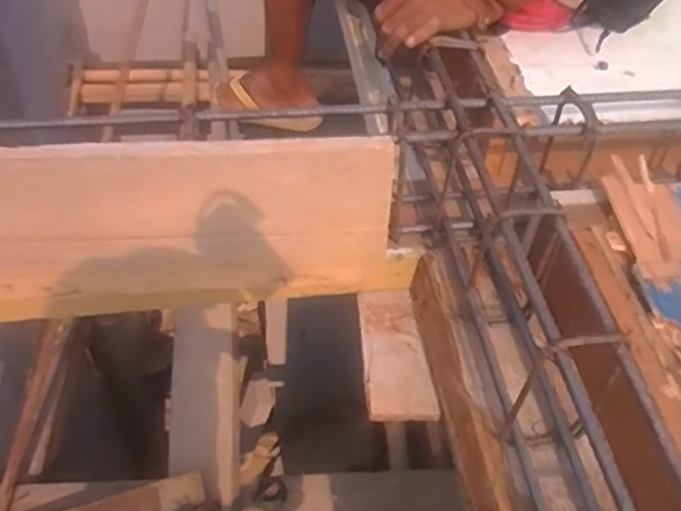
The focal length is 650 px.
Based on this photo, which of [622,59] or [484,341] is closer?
[484,341]

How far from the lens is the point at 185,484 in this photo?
4.717 feet

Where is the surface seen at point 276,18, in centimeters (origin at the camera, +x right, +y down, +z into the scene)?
(-10.7, -39.7, 109.1)

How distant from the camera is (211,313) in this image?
182.1cm

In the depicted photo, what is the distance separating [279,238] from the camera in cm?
60.2

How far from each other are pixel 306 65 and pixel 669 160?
0.617m

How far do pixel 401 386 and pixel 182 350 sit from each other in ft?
4.116

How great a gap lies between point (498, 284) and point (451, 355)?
0.094m

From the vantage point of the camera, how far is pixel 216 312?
1.818 metres

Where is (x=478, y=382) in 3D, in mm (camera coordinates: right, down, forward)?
(124, 114, 584)

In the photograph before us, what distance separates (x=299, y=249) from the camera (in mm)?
614

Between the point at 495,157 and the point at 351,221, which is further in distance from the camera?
the point at 495,157

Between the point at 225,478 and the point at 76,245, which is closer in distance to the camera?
the point at 76,245

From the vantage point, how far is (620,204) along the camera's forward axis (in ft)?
2.020

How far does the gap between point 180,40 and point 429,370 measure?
2463 mm

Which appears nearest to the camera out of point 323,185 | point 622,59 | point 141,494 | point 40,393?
point 323,185

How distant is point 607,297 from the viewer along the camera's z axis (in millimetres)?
556

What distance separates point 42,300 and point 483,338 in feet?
1.423

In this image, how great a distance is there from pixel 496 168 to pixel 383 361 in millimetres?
258

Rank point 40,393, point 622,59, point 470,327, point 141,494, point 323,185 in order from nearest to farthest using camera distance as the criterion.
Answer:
point 323,185, point 470,327, point 622,59, point 141,494, point 40,393

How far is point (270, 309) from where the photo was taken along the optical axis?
9.337 feet

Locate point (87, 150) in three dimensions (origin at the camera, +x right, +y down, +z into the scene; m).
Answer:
(-0.205, -0.085, 0.525)

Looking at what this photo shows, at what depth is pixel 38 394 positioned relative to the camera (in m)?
1.606
